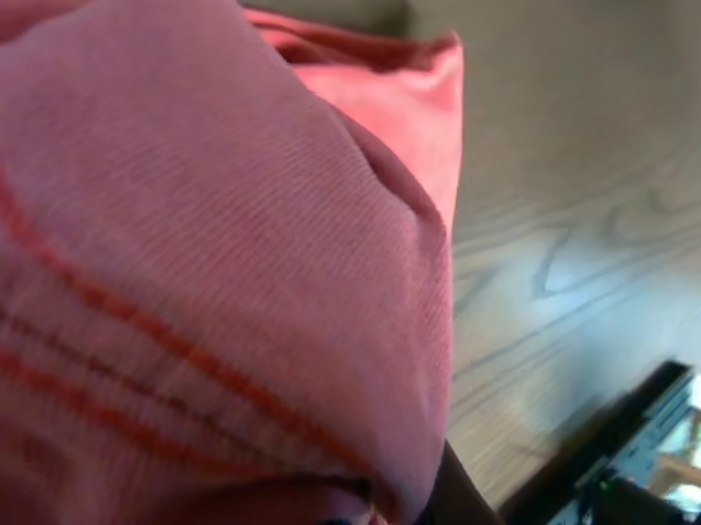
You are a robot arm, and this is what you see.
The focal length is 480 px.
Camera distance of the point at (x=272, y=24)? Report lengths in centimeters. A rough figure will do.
roughly 20 cm
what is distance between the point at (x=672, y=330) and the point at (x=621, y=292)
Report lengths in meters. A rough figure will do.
roughly 0.13 m
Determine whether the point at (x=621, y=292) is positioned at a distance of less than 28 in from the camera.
yes
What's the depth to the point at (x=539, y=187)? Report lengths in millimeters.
roughly 324 mm
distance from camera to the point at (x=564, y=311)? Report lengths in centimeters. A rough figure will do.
roughly 37 cm
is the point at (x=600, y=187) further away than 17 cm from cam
yes
